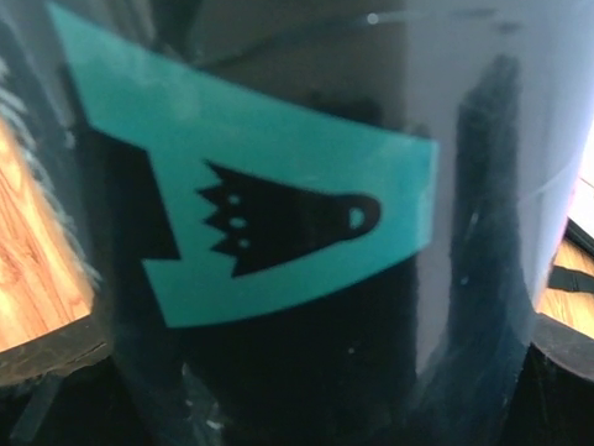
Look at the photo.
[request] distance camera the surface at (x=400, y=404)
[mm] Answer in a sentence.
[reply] The surface at (x=400, y=404) sits about 62 millimeters away.
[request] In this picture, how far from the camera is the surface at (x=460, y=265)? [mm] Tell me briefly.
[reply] 54 millimeters.
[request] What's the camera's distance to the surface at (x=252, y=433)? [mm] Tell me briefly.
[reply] Around 65 millimeters.
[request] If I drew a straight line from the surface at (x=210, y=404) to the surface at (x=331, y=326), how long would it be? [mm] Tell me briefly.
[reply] Looks like 20 millimeters.
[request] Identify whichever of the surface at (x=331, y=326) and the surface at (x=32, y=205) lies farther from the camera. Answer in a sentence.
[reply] That's the surface at (x=32, y=205).
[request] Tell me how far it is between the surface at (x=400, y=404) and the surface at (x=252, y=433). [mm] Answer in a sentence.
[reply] They're about 18 millimeters apart.
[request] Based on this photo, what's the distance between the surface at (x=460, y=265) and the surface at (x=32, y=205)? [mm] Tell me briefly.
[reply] 207 millimeters or so.
